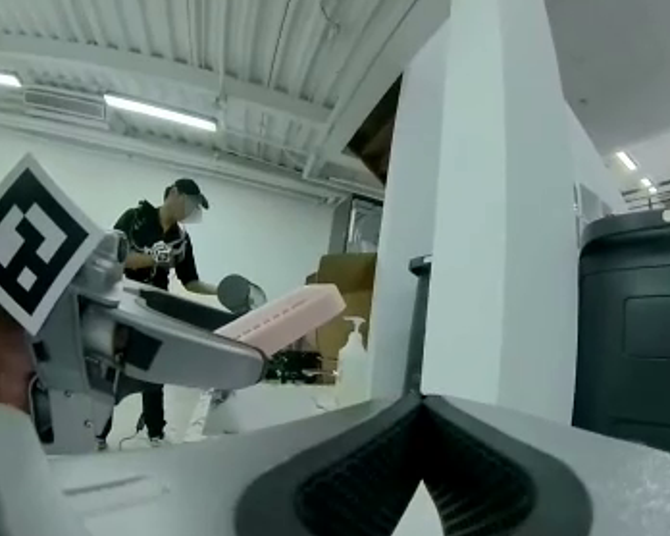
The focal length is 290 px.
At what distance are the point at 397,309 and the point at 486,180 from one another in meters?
0.940

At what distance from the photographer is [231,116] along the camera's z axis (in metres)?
2.996

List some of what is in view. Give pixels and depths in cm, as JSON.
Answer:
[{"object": "held tray", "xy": [280, 317], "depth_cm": 21.0}]

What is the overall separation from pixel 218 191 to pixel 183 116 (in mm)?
1274

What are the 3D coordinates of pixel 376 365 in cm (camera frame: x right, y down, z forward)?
(17.9, 45.7, 133.0)

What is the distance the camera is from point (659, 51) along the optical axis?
1812mm

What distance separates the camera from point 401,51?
1.521 meters

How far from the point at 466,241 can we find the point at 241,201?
3.668 m

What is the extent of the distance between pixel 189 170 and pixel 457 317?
3974mm

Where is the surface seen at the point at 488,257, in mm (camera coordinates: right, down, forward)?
(245, -16, 425)

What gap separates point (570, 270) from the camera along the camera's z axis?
44.4cm

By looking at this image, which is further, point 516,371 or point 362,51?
point 362,51

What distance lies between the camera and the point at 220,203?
12.110ft

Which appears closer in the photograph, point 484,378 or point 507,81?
point 484,378

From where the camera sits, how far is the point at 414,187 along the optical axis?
1.344 meters

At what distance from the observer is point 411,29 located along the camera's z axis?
4.405 ft

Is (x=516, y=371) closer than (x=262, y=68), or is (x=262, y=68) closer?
(x=516, y=371)

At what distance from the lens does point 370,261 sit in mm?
1489
